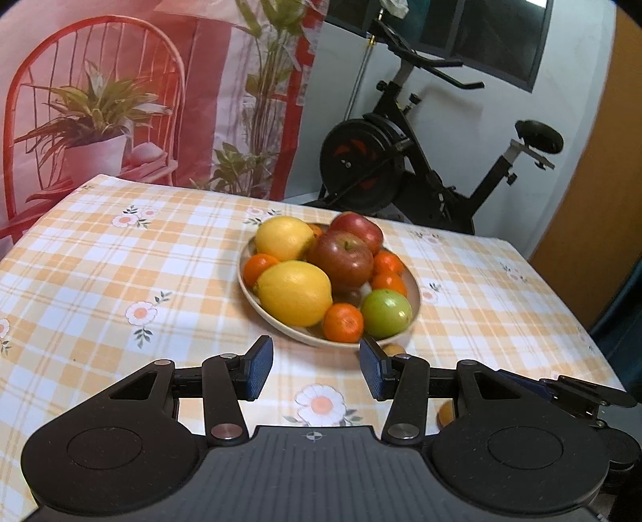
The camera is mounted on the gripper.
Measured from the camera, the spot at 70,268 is 254 mm away.
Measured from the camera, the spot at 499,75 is 1044 mm away.
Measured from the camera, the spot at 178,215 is 384 mm away.
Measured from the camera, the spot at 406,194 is 1288 mm away.
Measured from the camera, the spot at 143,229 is 341 mm away.
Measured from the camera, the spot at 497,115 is 1065 mm away.
